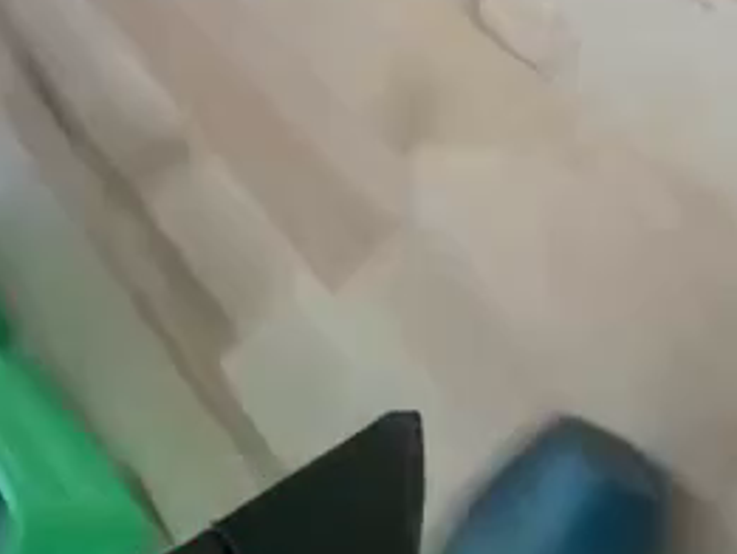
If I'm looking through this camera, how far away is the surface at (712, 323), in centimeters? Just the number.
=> 20.2
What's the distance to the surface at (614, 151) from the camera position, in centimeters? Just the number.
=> 22.8
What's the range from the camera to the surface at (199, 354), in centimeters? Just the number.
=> 29.8
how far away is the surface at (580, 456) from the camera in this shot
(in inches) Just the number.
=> 6.8
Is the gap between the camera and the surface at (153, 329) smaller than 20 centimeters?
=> No
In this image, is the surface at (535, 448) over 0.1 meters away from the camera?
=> Yes
